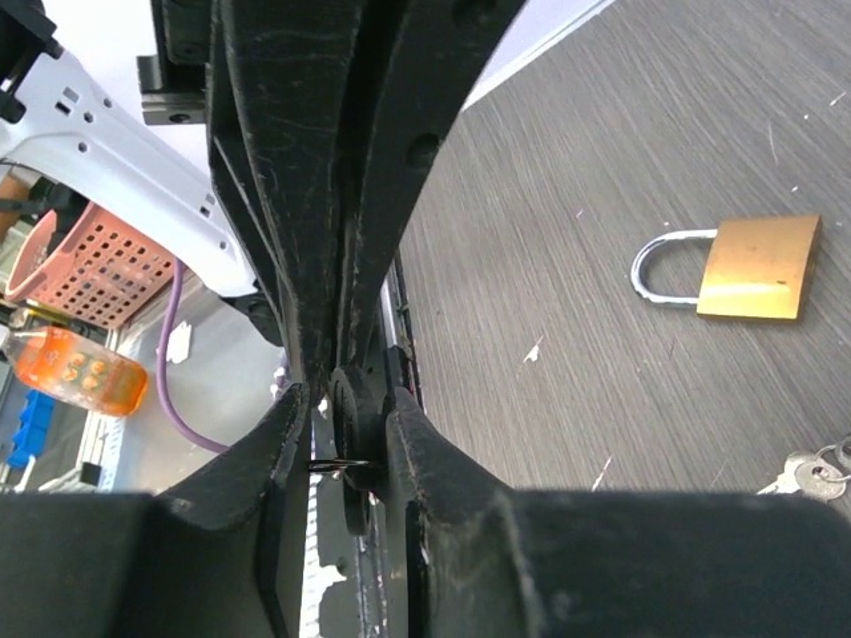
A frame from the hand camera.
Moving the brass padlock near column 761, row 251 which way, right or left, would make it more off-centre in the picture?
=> Right
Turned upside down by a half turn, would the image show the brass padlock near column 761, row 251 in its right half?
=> No
